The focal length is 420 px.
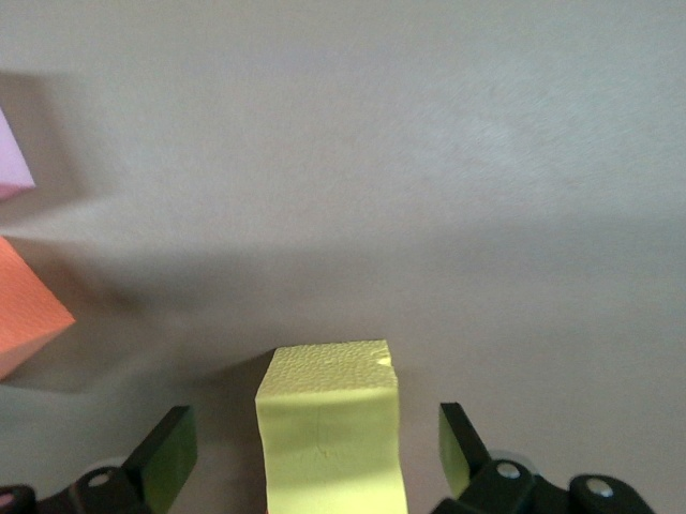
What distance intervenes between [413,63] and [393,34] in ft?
0.055

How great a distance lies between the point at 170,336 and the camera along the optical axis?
224mm

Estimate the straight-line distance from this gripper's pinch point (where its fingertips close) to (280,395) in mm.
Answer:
16

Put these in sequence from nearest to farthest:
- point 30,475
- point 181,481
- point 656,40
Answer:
point 181,481, point 656,40, point 30,475

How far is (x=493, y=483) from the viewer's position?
0.325 feet

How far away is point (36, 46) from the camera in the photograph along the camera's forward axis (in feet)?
0.677

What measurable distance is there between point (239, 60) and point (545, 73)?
15.2 cm

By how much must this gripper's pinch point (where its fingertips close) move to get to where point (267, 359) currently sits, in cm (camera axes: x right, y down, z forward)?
(-3.1, -0.5, 6.1)

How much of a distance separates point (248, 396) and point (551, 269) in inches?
6.96

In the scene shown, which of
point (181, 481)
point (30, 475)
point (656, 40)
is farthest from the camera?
point (30, 475)

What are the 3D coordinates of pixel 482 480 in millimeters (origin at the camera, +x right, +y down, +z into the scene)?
(34, 54, 101)

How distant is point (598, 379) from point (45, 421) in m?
0.309

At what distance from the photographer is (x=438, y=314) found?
0.221m

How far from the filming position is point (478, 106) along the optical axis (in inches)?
8.14

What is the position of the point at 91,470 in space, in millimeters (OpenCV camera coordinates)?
(-64, 54, 104)

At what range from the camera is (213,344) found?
0.224m

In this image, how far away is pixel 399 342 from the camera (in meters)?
0.223

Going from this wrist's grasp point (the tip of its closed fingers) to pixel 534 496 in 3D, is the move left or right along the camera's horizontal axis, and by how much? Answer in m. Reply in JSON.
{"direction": "right", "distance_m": 0.056}

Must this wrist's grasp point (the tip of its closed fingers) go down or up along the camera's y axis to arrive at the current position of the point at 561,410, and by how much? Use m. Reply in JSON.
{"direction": "down", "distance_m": 0.024}

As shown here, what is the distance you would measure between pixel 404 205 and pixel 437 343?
76 millimetres

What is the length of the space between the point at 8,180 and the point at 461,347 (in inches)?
9.60

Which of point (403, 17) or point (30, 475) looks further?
point (30, 475)

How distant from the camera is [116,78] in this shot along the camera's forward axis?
208 mm

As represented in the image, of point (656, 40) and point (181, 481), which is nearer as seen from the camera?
point (181, 481)

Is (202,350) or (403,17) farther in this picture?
(202,350)

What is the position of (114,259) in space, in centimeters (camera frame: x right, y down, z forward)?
(-12.3, 0.1, 21.9)

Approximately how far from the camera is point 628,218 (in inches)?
8.38
